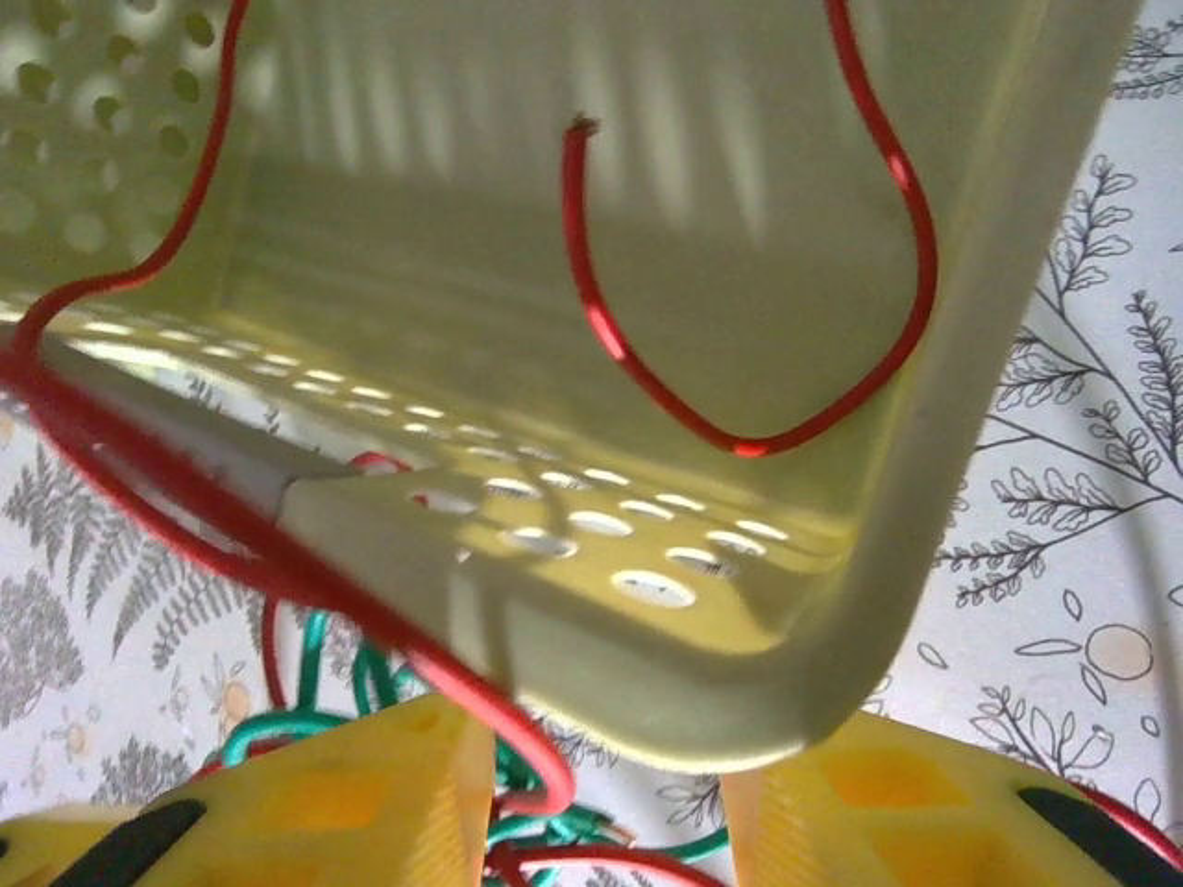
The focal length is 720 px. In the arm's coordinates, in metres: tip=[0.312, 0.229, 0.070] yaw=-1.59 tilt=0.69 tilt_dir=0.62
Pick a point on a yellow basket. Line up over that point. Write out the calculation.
Yellow basket: pixel (315, 287)
Spot straight below the gripper: (727, 646)
Offset right in the picture: about -0.107 m
Offset up in the picture: about 0.088 m
Picture right, in the arm's axes = (cos(yaw), sin(yaw)) = (cos(-1.59), sin(-1.59)) = (-0.019, -1.000)
Picture up, in the arm's axes = (-sin(yaw), cos(yaw)) = (1.000, -0.019)
Move = offset right * picture right + offset up * picture up = -0.107 * (-0.019, -1.000) + 0.088 * (1.000, -0.019) = (0.090, 0.105) m
New position = tip + move = (0.312, 0.229) + (0.090, 0.105) = (0.402, 0.334) m
Length of the move = sqrt(0.090^2 + 0.105^2) = 0.138 m
Already lined up (within 0.02 m)? 0.138 >= 0.02, so no
